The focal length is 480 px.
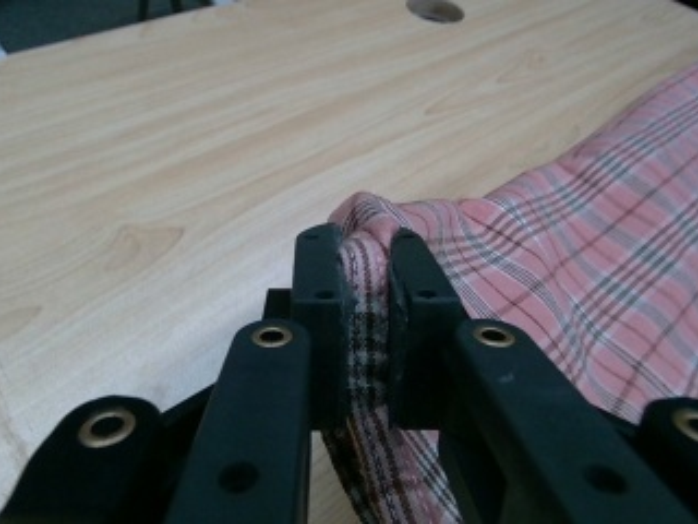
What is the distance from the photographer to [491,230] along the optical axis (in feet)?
0.730

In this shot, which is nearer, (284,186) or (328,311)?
(328,311)

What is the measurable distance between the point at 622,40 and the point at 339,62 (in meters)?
0.262

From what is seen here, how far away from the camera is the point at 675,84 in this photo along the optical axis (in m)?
0.350

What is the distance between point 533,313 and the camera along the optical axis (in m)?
0.199

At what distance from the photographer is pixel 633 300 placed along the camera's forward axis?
0.723ft

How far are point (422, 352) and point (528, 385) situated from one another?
22mm

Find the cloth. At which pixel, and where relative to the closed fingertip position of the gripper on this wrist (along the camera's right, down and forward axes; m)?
(618, 206), offset (0.138, -0.037, 0.142)

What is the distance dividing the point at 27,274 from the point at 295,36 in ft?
0.810

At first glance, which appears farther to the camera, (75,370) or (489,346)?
(75,370)

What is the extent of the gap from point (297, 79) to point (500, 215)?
0.530 feet

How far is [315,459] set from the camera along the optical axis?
0.161 meters

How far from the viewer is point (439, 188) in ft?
0.855

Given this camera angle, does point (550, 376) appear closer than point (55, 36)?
Yes

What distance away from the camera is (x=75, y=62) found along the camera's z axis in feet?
0.922

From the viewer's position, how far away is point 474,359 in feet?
0.232

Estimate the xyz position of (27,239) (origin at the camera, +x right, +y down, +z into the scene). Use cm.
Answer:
(-14.1, -1.0, 19.7)

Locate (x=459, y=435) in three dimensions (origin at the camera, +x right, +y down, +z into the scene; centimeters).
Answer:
(1.8, 2.9, 8.0)
